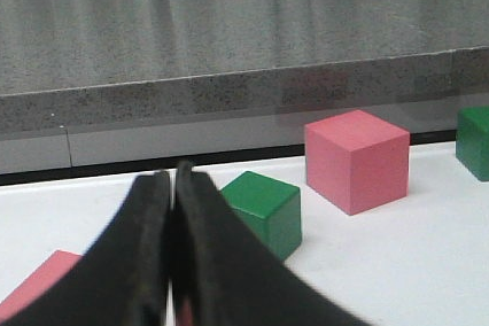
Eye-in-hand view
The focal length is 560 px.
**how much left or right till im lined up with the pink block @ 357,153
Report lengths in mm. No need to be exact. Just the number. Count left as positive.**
-150

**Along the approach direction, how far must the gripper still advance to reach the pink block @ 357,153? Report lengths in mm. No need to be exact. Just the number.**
294

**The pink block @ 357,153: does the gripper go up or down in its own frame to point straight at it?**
down

